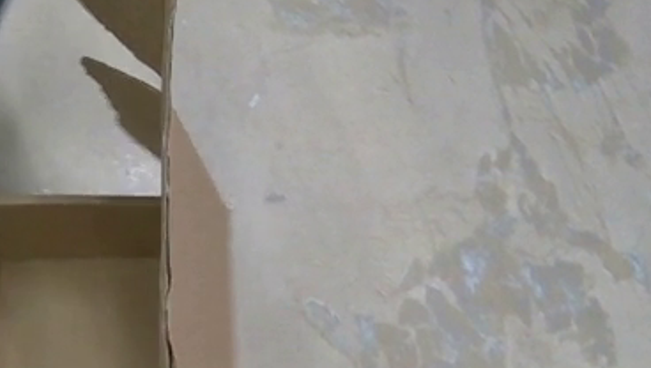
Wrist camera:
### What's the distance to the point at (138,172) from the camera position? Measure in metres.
About 0.356 metres from the camera.

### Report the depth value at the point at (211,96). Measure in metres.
Around 0.388 metres.

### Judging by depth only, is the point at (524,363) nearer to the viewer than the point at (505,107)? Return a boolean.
True

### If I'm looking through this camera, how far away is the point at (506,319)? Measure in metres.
Approximately 0.404 metres.

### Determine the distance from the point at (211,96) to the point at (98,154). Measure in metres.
0.067 metres or so.

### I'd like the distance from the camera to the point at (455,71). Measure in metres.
It's roughly 0.456 metres from the lens.

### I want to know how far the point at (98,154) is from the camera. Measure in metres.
0.351 metres from the camera.

